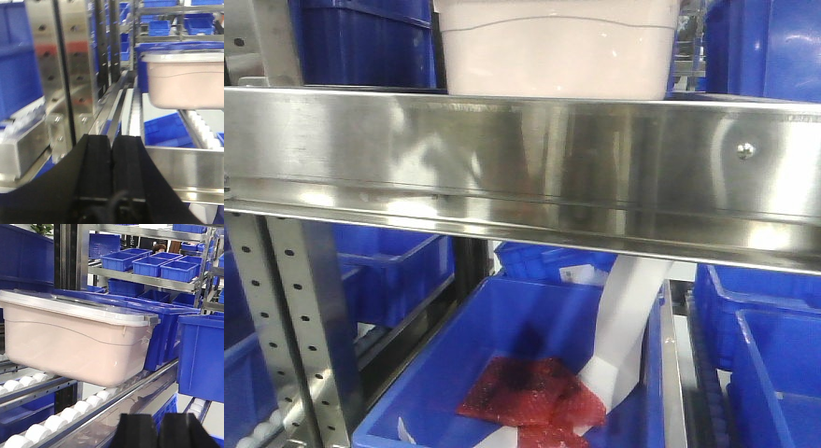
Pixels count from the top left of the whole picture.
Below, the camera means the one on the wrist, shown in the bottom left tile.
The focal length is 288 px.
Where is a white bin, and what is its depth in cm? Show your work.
Position in the image: (76, 343)
Opposite edges: (4, 326), (146, 353)
Span in pixels = sqrt((146 - 4)**2 + (353 - 326)**2) = 145 px
Actual span ~ 30.1 cm
Distance from the camera = focal length * actual span / span in pixels = 288 * 30.1 / 145 = 59.8 cm
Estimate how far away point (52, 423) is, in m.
0.412
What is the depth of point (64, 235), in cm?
85.3
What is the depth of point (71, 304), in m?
0.525
